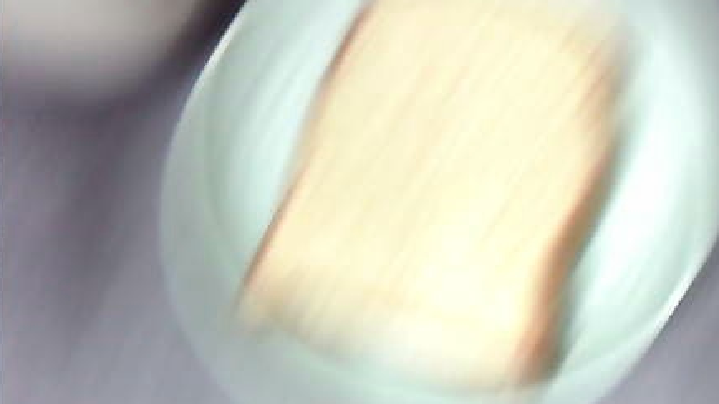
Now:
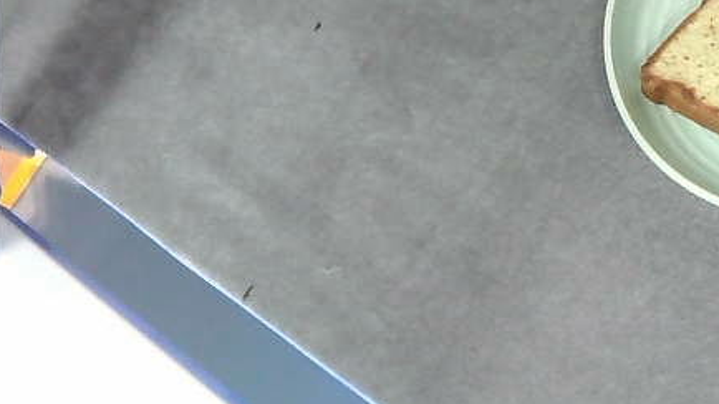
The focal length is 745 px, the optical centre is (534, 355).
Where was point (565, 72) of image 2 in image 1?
[181, 294]
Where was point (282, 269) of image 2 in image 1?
out of view
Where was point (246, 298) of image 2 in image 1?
out of view
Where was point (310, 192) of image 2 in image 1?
out of view
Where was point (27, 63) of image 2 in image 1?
out of view
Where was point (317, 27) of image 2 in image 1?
out of view
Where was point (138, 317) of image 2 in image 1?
out of view
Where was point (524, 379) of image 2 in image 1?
out of view
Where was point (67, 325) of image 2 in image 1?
out of view
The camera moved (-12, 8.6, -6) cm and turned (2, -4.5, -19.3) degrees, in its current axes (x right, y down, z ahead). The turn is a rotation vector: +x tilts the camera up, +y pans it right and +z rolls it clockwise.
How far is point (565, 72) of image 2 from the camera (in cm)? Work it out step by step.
In image 1: (181, 294)
Lens distortion: small
Corrected for the turn = (181, 294) rotated by (-2, 4.5, 19.3) degrees = (284, 222)
Parallax in x = 284 − 565 = -281 px
Pixels from centre = 284 − 534 = -250 px
Depth = (focal length × move right − pixels from centre × move ahead) ÷ parallax = (745 × (-12) − (-250) × (-6)) ÷ (-281) = (-8940 − 1500) ÷ (-281) = -10440 ÷ (-281) = 37.2 cm
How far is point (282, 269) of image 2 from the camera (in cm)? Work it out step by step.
In image 1: out of view, so can't triangulate
Estimated depth ≈ 39.7 cm
